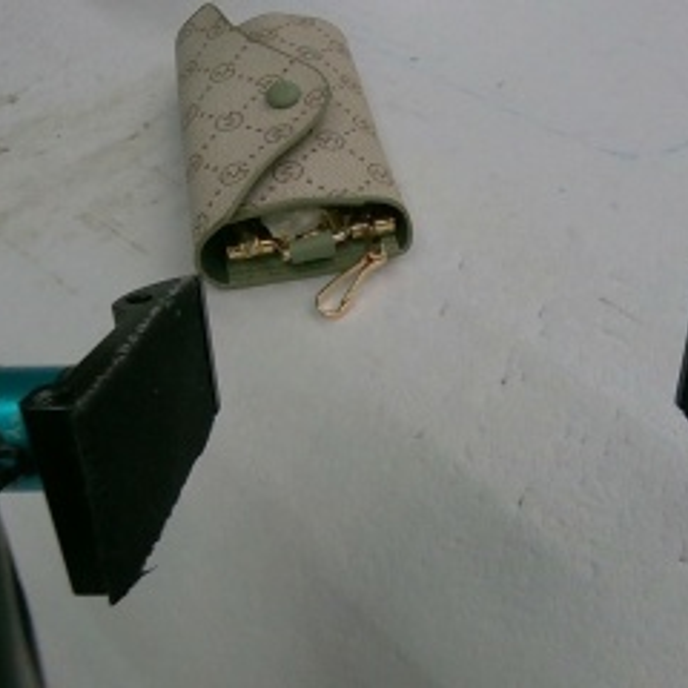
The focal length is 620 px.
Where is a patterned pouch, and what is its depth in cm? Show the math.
Position in the image: (299, 213)
Opposite edges: (189, 169), (380, 150)
Apparent size = sqrt((380 - 189)^2 + (169 - 150)^2) = 192 px
Real size ≈ 5.5 cm
Depth = focal length * real size / apparent size = 620 * 5.5 / 192 = 17.8 cm
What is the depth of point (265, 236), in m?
0.173
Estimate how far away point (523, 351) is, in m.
0.171
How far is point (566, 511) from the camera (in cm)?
14.5
